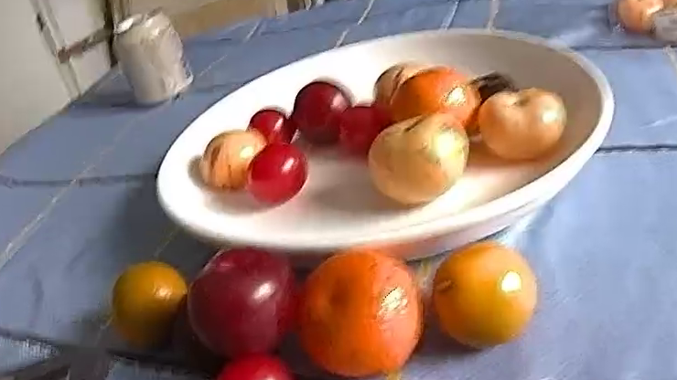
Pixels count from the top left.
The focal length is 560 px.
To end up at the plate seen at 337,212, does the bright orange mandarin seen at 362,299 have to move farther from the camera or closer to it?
Farther.
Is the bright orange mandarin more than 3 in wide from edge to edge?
No.
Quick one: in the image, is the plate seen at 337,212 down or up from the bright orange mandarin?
Up.
